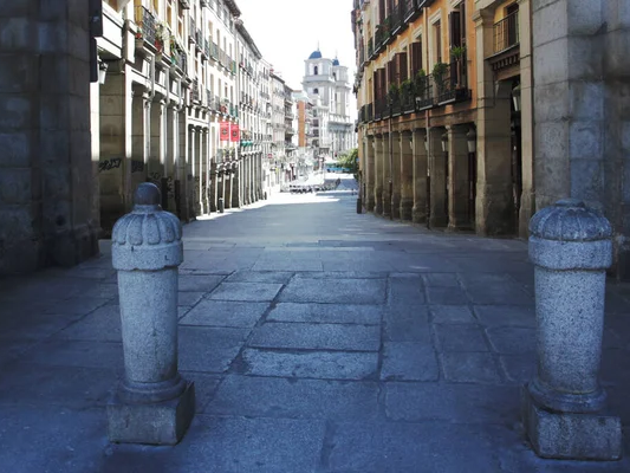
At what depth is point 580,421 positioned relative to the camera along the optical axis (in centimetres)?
335

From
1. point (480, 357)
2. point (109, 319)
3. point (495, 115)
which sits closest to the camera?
point (480, 357)

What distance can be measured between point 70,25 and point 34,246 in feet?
9.95

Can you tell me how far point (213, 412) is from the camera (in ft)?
13.2

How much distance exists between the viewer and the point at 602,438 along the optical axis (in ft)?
11.0

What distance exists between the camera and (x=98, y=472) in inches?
130

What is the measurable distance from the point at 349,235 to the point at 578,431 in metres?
12.9

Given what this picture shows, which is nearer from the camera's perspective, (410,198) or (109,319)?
(109,319)

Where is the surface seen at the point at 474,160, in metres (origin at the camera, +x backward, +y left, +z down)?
(-20.87, -4.95, -2.37)

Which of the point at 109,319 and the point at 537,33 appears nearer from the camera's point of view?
the point at 109,319

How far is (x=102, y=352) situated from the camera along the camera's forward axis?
16.8 feet

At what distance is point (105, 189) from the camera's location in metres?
17.7

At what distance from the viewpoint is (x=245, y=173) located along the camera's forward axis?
184 ft

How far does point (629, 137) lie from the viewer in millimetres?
7667

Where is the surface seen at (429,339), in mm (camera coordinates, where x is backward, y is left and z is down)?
(-5458, -931, 841)

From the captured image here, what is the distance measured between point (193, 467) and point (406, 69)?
25.0 metres

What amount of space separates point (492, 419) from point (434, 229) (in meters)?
18.2

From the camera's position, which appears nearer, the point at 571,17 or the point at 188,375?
the point at 188,375

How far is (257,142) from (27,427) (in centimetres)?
6348

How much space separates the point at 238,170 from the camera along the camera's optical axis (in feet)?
168

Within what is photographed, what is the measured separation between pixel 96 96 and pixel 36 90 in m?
2.01

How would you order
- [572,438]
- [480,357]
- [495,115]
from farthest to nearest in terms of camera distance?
[495,115]
[480,357]
[572,438]

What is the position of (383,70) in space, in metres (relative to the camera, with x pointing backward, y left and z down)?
(-31.06, -3.17, -7.69)
